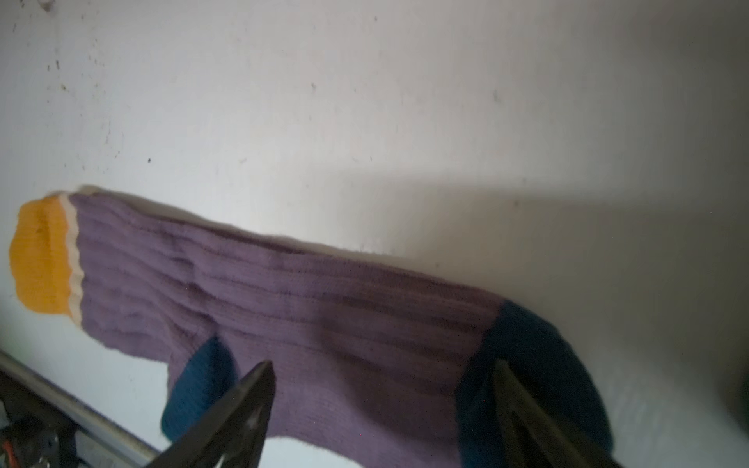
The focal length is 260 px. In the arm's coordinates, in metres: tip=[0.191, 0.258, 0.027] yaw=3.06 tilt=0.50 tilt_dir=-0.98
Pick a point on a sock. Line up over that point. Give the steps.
Sock: at (370, 337)
Spot straight below the gripper: (390, 355)
Offset right in the image ≈ -0.008 m
Offset up in the image ≈ 0.005 m
Image right, in the arm's axes = (cos(yaw), sin(yaw)) = (cos(3.06), sin(3.06)) = (-0.997, 0.082)
Image up, in the arm's axes = (-sin(yaw), cos(yaw)) = (-0.082, -0.997)
Move = offset right × image right + offset up × image up = -0.008 × (-0.997, 0.082) + 0.005 × (-0.082, -0.997) = (0.008, -0.006) m
Target = tip + move = (0.191, 0.258) + (0.008, -0.006) = (0.199, 0.252) m
Distance to move = √(0.008² + (-0.006)²) = 0.010 m
Lined up before moving (within 0.02 m)? 0.010 < 0.02, so yes
